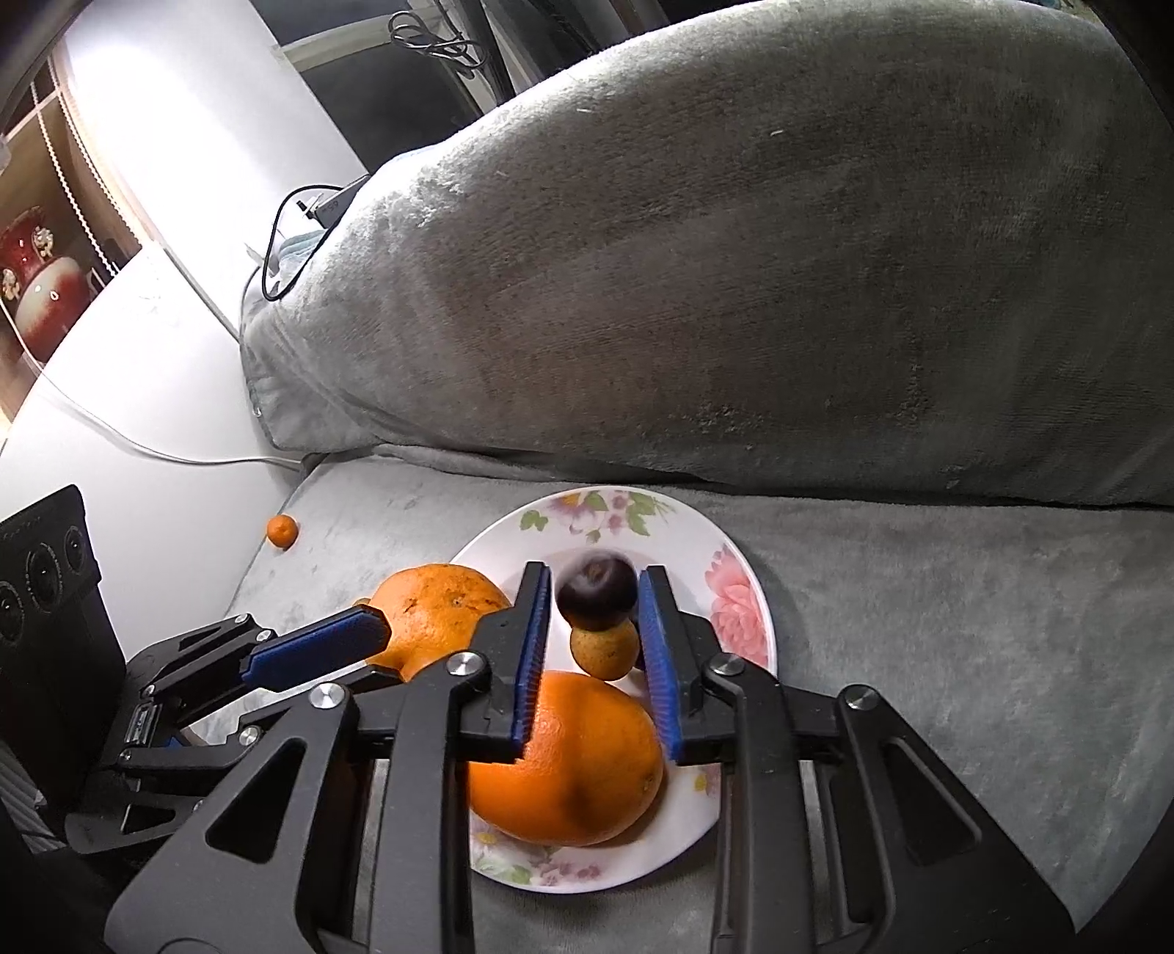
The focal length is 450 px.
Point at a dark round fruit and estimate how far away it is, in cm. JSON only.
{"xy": [596, 588], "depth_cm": 11.6}
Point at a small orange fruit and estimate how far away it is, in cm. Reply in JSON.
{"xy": [283, 528], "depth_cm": 40.8}
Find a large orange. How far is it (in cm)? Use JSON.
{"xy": [588, 773], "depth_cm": 10.3}
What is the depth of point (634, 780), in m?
0.11
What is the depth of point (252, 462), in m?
0.45
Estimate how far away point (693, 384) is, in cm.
17.1
